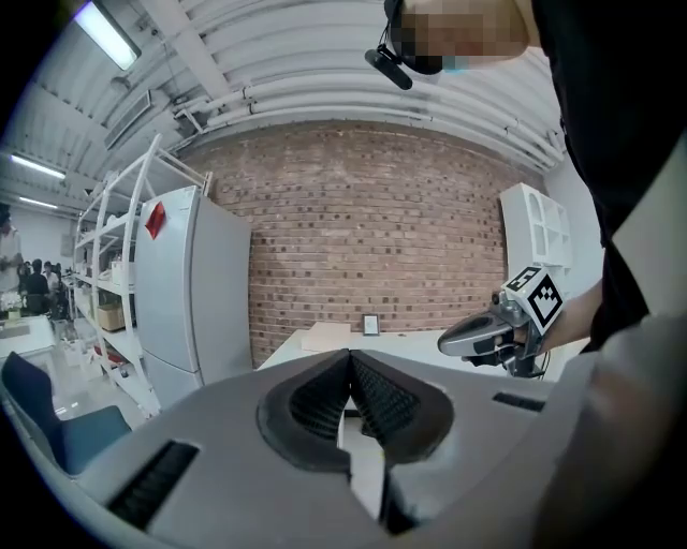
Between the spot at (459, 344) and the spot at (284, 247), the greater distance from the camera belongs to the spot at (284, 247).
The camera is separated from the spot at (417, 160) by 1.122 m.
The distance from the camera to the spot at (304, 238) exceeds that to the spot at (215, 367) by 0.464 m.
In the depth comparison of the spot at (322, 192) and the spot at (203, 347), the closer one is the spot at (203, 347).
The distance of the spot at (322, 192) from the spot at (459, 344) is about 1.198 m.
